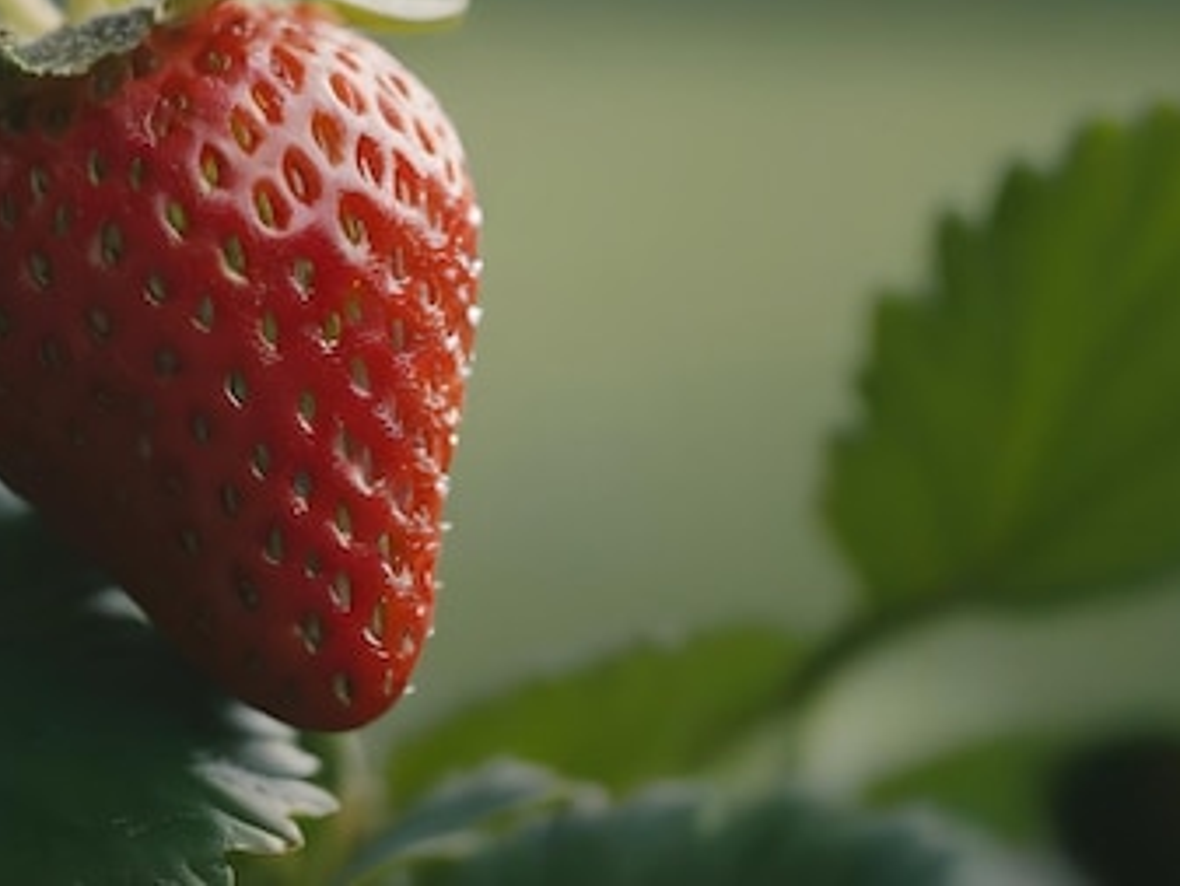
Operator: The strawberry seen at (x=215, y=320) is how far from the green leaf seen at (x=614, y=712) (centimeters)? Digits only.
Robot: 9.7
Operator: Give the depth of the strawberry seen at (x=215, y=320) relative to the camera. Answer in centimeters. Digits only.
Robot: 21.0
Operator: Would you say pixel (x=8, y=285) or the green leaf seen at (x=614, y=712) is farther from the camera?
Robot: green leaf seen at (x=614, y=712)
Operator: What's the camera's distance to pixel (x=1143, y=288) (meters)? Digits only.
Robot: 0.274
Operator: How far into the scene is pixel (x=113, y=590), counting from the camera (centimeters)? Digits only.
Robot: 22.2
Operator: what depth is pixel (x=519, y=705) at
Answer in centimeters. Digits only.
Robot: 29.5
